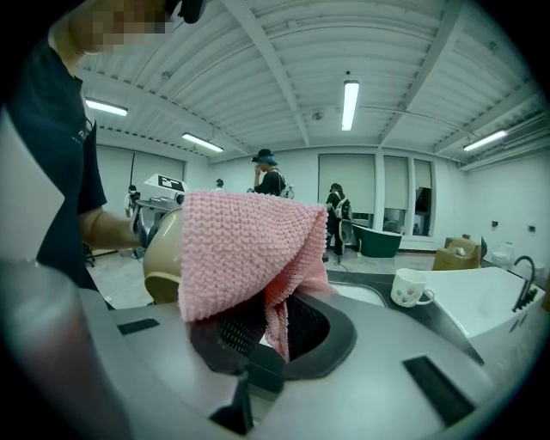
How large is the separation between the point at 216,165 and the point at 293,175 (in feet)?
8.901

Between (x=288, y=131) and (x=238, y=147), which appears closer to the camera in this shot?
(x=288, y=131)

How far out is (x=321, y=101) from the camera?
1691 millimetres

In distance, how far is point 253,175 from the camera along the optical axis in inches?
146.34

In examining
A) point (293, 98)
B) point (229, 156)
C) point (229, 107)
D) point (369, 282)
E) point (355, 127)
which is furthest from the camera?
point (229, 156)

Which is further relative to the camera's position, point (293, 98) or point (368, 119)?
point (368, 119)

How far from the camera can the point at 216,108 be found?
1814mm

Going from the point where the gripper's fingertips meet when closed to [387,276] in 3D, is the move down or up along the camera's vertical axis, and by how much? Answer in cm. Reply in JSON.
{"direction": "down", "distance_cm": 20.4}

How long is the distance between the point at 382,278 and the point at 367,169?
11.083 feet

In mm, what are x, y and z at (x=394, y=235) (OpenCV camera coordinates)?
(2545, 403, 2189)

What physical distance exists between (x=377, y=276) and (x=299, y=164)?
3300 mm

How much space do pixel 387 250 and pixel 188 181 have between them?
18.283 feet

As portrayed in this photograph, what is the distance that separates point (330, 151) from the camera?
2984mm

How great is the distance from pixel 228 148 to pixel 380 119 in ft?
12.480

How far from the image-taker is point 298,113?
73.34 inches

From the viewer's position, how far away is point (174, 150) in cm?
288.0

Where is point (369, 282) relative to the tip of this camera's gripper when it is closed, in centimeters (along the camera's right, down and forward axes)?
(36.8, 20.3, 29.7)

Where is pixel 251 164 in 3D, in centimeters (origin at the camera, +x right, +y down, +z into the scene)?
(-75.8, -156.2, 370.2)

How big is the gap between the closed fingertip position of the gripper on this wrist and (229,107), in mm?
2777

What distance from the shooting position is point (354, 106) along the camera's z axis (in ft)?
4.341

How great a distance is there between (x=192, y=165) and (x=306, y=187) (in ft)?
11.600

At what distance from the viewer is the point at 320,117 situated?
1713 mm

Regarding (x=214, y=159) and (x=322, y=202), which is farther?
(x=214, y=159)

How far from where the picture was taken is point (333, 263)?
2247mm

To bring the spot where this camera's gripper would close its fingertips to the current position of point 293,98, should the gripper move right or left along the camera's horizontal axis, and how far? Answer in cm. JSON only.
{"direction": "right", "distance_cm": 26.7}

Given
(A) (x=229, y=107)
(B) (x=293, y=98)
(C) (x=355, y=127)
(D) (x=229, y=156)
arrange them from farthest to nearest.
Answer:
(D) (x=229, y=156) → (C) (x=355, y=127) → (A) (x=229, y=107) → (B) (x=293, y=98)

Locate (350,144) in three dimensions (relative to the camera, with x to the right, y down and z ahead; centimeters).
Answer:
(179.8, -174.8, 266.9)
